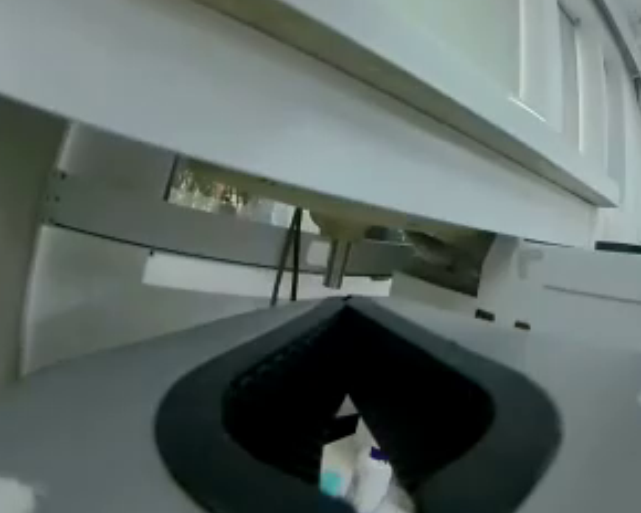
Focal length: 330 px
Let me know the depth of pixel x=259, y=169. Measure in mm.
It's 204 mm away.
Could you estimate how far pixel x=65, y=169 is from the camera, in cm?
The camera is 48.6 cm from pixel x=65, y=169.
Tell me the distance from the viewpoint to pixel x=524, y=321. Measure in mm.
Somewhere near 404 mm.
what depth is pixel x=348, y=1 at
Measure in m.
Depth: 0.163 m.
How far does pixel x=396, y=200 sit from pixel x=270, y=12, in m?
Close to 0.175 m.
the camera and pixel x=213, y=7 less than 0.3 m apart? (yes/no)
Yes
